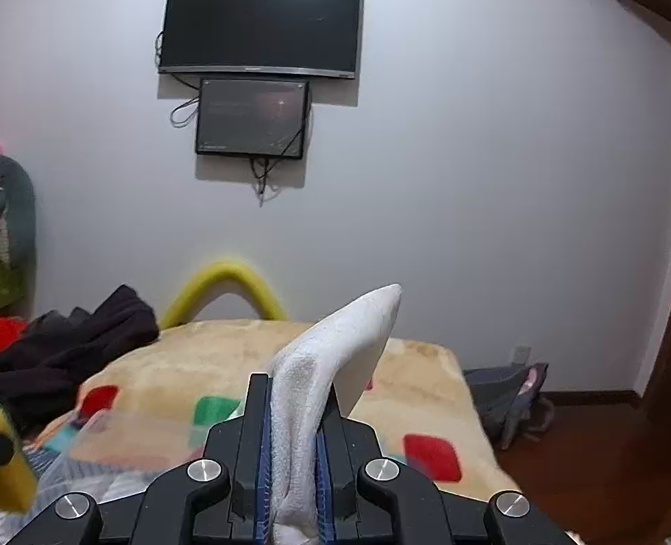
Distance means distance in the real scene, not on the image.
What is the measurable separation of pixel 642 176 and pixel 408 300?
1.298 metres

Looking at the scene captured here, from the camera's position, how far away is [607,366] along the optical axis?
1.804m

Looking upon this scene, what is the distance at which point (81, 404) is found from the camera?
604 mm

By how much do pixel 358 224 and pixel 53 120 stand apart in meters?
1.343

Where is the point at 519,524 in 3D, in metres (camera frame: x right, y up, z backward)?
(0.035, -0.045, -0.062)

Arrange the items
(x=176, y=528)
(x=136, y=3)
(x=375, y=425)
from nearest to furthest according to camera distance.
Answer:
1. (x=176, y=528)
2. (x=375, y=425)
3. (x=136, y=3)

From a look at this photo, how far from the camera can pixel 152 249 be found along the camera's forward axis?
1.566 meters

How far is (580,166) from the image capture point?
61.19 inches

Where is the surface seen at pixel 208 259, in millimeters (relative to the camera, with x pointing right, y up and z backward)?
(-487, 52, -1588)

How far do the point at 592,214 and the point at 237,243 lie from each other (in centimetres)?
151.5

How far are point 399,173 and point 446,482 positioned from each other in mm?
1201

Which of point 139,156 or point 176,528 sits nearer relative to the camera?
point 176,528

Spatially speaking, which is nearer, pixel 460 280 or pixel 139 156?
pixel 139 156

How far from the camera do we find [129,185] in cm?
149.9

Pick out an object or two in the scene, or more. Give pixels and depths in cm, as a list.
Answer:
- white cloth pouch (331,360): 10.7 cm

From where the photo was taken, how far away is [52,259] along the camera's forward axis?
5.079ft

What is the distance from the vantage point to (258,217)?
1559 millimetres

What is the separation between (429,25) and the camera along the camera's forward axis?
1.402 m
